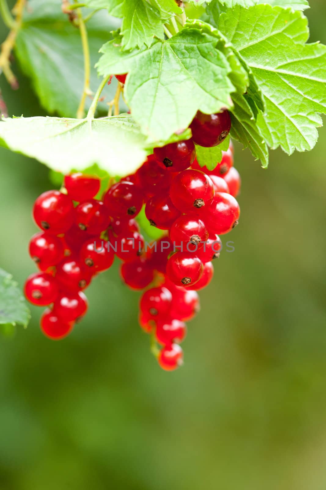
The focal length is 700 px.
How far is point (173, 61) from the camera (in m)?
0.127
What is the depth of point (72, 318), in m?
0.165
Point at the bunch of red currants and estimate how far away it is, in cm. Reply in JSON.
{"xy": [120, 236], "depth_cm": 15.1}
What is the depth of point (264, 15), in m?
0.131
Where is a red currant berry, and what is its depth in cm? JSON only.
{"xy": [191, 190], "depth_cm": 13.0}
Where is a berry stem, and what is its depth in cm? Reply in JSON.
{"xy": [85, 64], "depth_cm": 16.5}
